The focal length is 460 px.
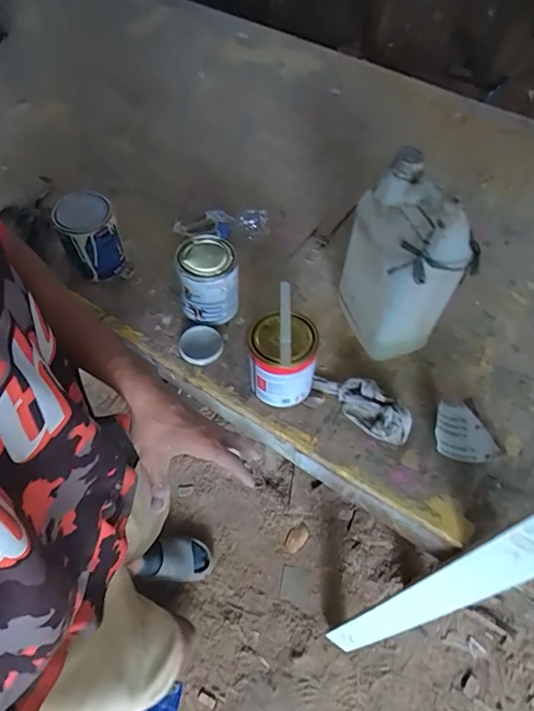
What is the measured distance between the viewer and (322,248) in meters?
0.989

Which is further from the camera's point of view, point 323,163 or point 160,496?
point 323,163

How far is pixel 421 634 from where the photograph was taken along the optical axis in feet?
4.153

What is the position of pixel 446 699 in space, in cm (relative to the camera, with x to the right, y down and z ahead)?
(46.8, 89.8, 119.5)

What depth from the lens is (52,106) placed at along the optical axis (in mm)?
1323

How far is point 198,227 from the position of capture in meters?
1.018

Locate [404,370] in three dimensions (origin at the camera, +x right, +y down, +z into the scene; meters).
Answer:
(0.249, 0.027, 0.831)

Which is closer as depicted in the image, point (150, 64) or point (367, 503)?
point (367, 503)

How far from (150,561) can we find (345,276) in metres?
1.037

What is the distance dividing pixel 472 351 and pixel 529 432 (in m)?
0.170

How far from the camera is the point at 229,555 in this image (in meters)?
1.420

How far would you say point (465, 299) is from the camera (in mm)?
931

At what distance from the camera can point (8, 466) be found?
12.58 inches

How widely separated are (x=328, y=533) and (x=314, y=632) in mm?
268

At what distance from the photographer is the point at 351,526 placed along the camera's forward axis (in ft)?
4.620

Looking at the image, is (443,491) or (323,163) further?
(323,163)

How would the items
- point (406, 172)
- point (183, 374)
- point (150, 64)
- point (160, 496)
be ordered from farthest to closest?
point (150, 64)
point (183, 374)
point (406, 172)
point (160, 496)

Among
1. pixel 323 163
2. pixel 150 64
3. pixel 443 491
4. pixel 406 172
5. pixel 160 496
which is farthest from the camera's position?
pixel 150 64

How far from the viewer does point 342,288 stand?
82.8cm

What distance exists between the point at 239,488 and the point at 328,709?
0.627 metres

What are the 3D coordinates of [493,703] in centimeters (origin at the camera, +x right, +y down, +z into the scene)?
(58.6, 90.2, 118.4)

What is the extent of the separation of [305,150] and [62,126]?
0.708m

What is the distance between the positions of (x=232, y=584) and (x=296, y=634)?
0.228 metres
